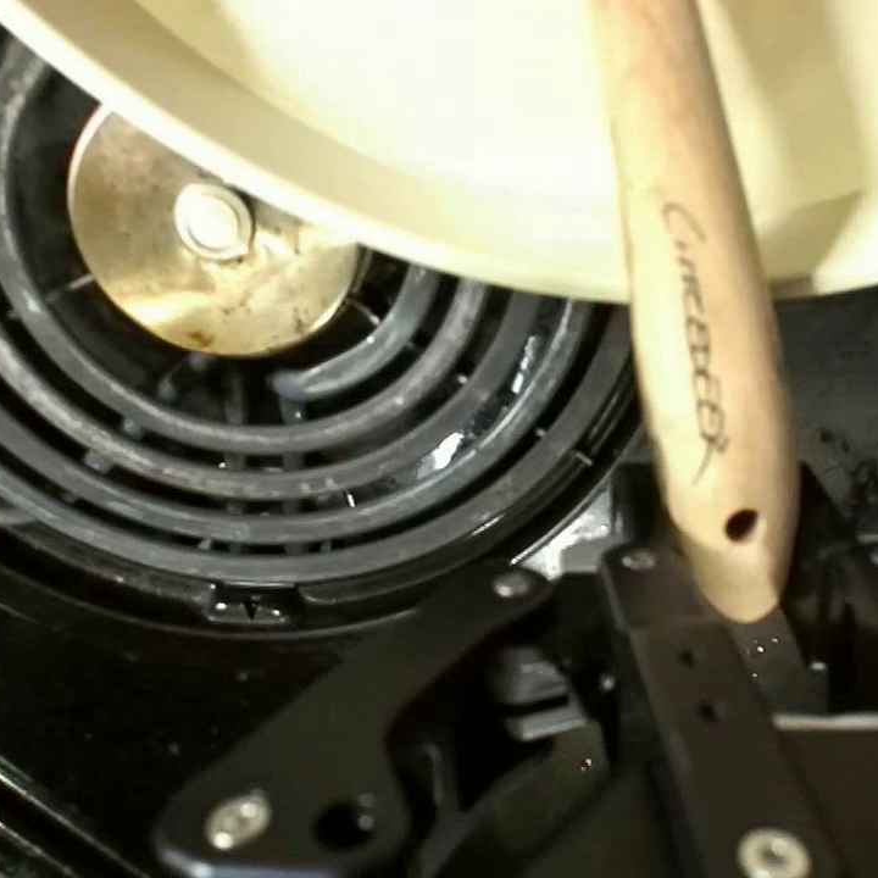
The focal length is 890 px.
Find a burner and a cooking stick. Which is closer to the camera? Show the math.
Burner: at (245, 489), depth ≈ 21.1 cm
Cooking stick: at (706, 337), depth ≈ 13.5 cm
Comparison: 13.5 < 21.1
Answer: cooking stick
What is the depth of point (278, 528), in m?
0.216
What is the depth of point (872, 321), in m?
0.224
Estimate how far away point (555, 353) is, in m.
0.206
